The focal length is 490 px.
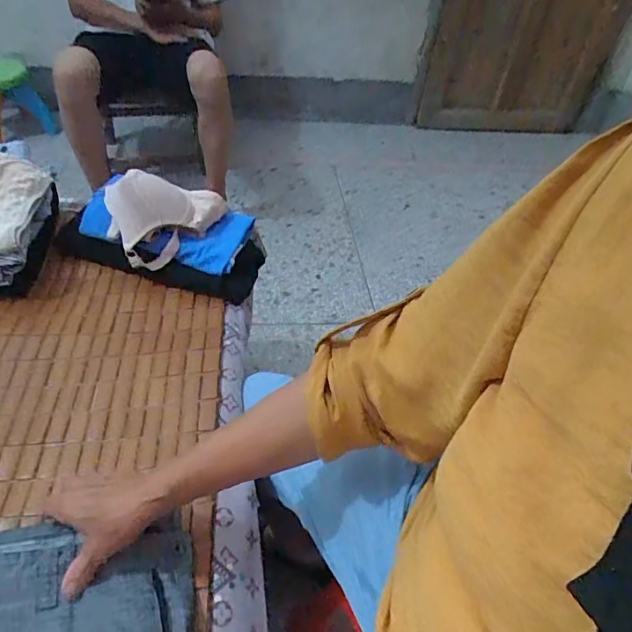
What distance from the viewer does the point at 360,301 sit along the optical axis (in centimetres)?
143.4

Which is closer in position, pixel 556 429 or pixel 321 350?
pixel 556 429

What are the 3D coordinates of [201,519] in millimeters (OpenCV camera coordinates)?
(-117, 208, 502)

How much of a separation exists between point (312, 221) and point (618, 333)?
1579 millimetres

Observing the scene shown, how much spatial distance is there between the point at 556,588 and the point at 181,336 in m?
0.552

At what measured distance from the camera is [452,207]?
76.07 inches

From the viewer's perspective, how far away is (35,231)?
70.7 centimetres

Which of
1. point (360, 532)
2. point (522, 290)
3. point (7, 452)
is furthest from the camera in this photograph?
point (7, 452)

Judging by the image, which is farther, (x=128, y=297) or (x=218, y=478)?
(x=128, y=297)

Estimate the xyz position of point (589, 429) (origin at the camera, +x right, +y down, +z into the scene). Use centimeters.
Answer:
(11.0, 4.6, 19.8)

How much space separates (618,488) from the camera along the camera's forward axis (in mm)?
185

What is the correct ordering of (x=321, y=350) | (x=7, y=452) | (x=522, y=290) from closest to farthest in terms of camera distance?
(x=522, y=290), (x=321, y=350), (x=7, y=452)

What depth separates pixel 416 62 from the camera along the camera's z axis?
2.383 m

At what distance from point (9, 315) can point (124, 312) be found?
15.3 cm

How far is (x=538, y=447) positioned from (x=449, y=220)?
1.726 m

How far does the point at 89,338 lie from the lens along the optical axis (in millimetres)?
664

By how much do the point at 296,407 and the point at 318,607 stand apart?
0.551 meters

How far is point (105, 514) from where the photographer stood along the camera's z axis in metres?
0.415

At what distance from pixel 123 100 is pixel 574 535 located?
1897mm

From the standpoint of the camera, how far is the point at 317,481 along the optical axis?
50.4 cm

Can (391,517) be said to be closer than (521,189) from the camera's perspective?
Yes

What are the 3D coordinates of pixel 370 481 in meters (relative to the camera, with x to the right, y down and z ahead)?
(0.051, 0.156, 0.464)

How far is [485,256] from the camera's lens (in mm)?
281
